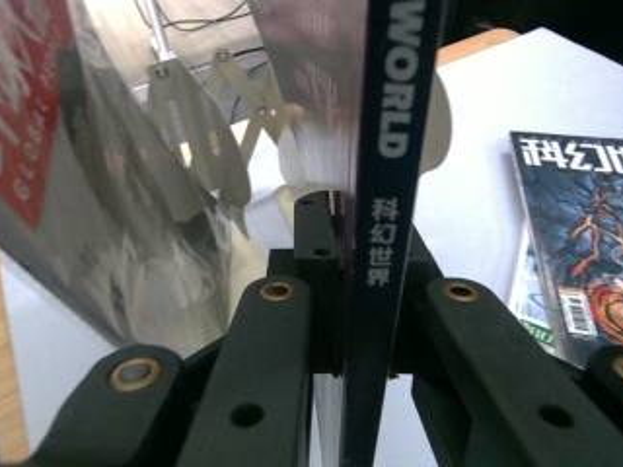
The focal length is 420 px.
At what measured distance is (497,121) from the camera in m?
0.498

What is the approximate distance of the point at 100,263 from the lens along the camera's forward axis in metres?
0.164

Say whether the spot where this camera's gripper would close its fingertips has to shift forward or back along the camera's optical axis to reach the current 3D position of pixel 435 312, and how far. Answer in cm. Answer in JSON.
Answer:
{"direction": "back", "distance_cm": 4.0}

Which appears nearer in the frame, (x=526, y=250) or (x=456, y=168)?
(x=526, y=250)

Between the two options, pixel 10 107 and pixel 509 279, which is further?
pixel 509 279

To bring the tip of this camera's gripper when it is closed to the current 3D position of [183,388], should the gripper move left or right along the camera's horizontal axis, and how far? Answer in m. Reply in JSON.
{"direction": "left", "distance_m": 0.030}

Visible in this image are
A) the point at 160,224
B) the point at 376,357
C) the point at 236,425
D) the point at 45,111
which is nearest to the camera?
the point at 236,425

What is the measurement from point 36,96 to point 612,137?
557 mm

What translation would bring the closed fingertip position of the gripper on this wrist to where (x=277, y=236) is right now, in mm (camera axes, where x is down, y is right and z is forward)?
(-4, -43, 279)

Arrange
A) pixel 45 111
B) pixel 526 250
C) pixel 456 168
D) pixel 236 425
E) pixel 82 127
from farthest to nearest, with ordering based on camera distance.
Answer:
pixel 456 168, pixel 526 250, pixel 82 127, pixel 45 111, pixel 236 425

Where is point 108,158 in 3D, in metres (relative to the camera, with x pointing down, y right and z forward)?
(-0.037, -0.101, 0.209)

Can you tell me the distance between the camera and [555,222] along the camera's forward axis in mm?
367

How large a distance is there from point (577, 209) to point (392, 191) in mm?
394

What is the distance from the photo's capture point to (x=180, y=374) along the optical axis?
6.1cm

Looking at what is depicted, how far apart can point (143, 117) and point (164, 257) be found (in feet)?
0.359

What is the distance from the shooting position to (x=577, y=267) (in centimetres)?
33.8

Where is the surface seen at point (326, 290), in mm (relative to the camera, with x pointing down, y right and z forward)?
(12, 3, 86)

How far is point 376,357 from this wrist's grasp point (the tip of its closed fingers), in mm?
41

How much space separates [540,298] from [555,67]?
40.5 cm

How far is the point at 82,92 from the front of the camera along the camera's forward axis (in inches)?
7.84

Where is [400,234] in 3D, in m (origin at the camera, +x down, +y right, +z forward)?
(0.000, 0.013, 0.061)

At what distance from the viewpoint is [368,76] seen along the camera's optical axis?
0.158ft

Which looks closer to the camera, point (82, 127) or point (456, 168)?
point (82, 127)

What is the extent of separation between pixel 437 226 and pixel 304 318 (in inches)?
13.78

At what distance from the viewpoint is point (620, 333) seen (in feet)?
0.990

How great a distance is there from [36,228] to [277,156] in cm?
34.6

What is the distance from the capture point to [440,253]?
0.378m
